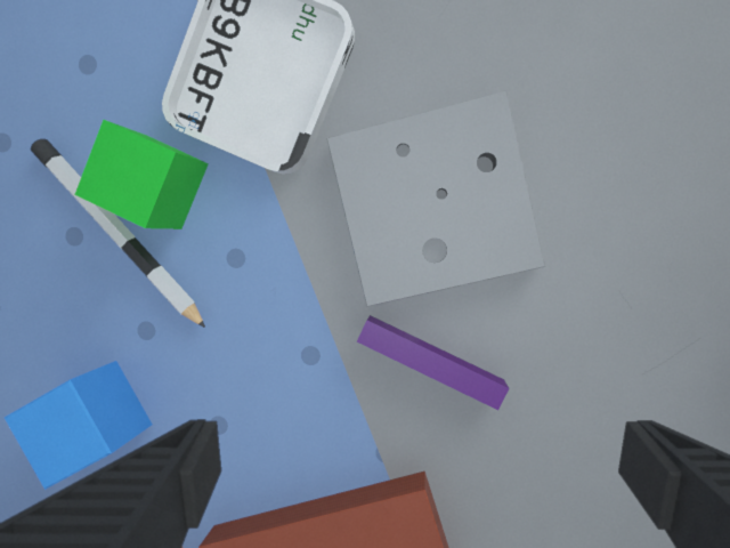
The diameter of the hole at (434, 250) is 1.0 cm.
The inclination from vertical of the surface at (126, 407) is 0 degrees.
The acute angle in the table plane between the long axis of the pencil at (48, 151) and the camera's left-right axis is 47 degrees.
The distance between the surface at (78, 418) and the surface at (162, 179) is 10.6 cm.
